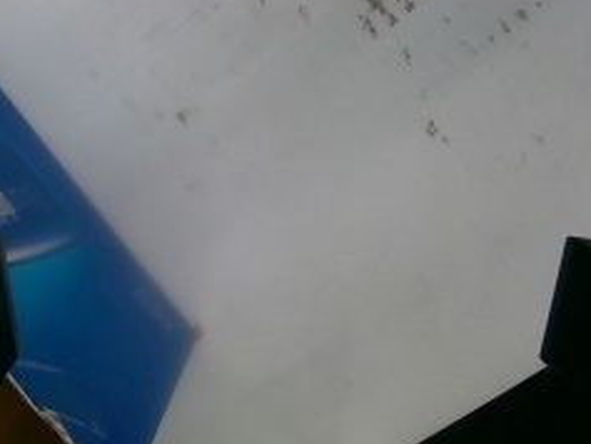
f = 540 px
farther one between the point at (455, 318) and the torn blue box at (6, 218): The point at (455, 318)
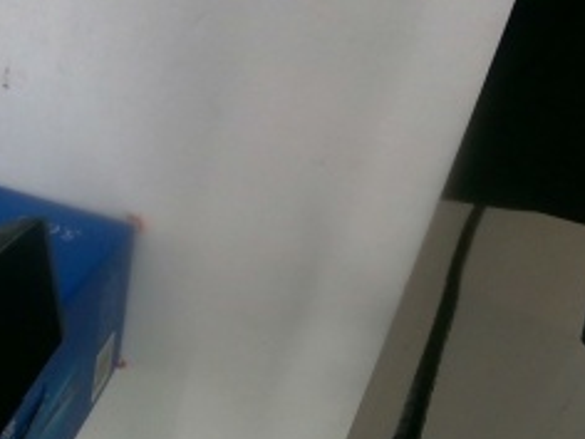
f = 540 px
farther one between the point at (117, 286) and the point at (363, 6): The point at (117, 286)
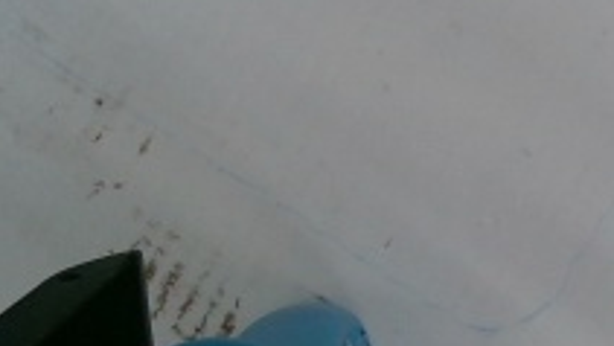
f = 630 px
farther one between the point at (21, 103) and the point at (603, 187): The point at (21, 103)
